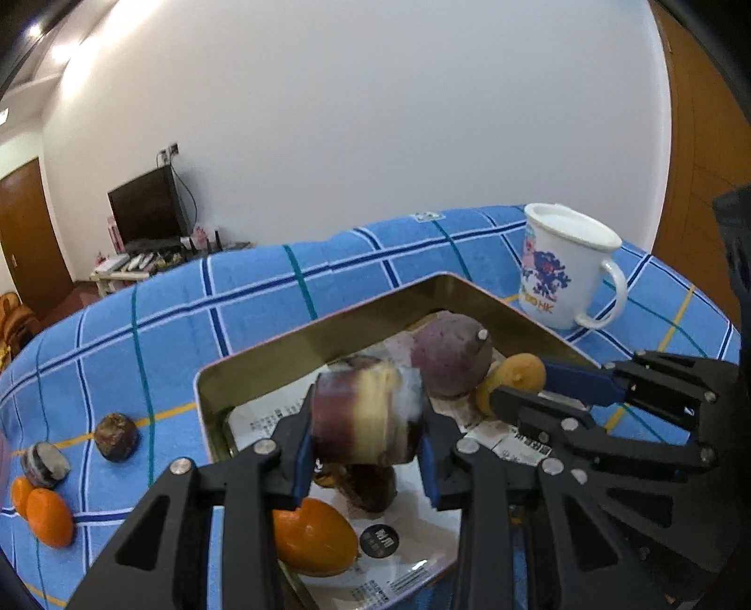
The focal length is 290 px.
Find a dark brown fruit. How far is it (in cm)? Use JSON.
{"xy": [452, 352], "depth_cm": 15.5}
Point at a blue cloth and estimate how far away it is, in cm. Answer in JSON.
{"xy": [212, 318], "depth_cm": 20.8}
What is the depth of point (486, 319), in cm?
20.7
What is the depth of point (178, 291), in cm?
20.9
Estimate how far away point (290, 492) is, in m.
0.06
